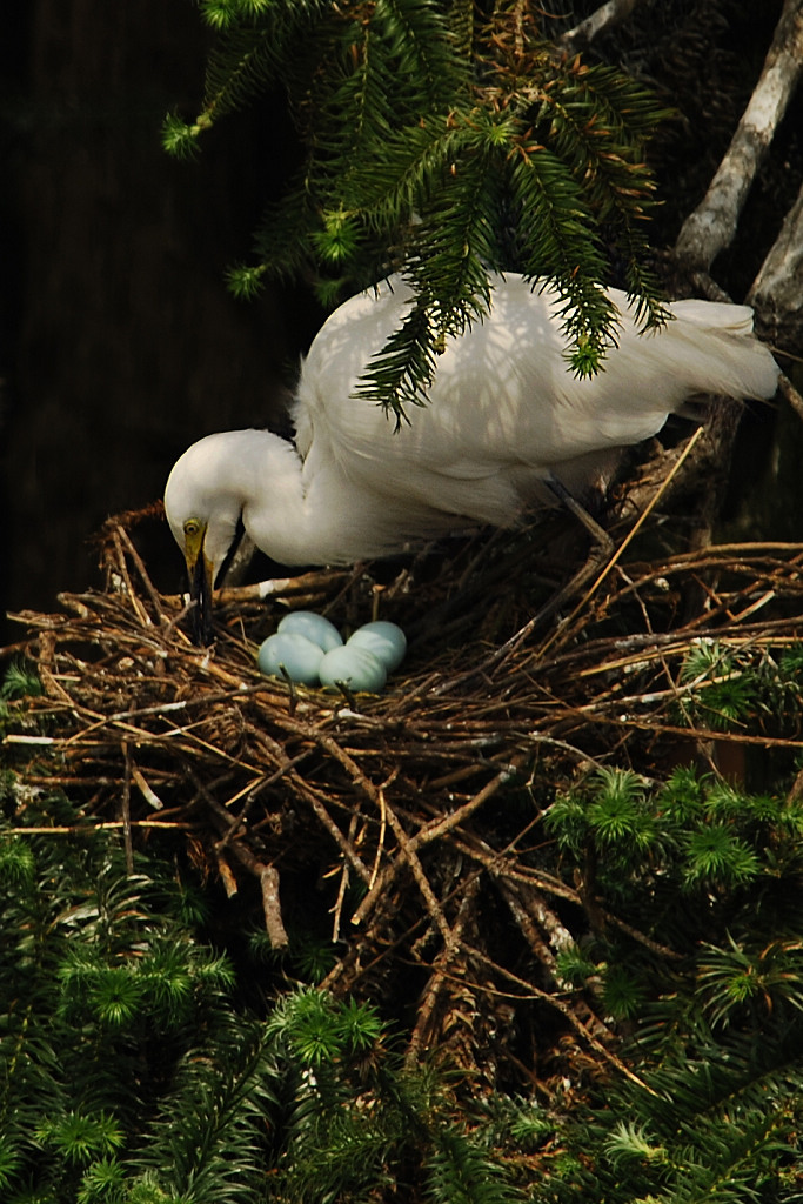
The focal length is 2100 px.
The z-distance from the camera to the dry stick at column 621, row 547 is 1.255 m.
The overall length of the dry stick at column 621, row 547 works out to 0.165 m.
